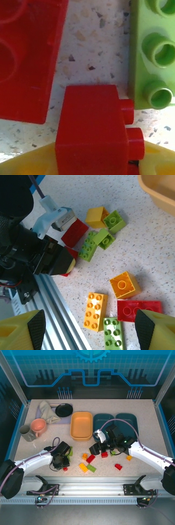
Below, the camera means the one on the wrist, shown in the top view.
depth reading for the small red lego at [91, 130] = 60 mm
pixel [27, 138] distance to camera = 93 mm
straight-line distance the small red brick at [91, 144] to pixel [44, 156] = 27 mm
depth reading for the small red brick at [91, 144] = 56 mm
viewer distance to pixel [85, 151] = 57 mm
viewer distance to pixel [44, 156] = 76 mm
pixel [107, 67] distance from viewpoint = 80 mm
